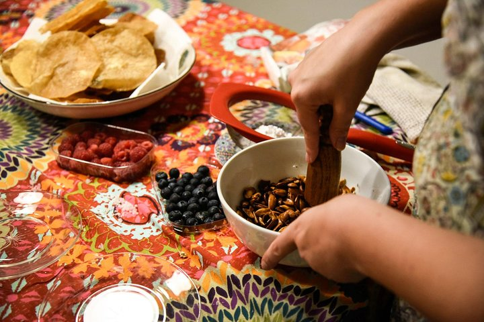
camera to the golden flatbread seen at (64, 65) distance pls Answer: Maybe 98.2 centimetres.
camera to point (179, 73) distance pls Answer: Maybe 103.5 centimetres.
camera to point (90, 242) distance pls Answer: Maybe 78.9 centimetres.
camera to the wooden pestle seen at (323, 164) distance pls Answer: Maybe 74.5 centimetres.
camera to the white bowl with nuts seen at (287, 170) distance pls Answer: Maybe 84.0 centimetres.
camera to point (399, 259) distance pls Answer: Maybe 57.5 centimetres.
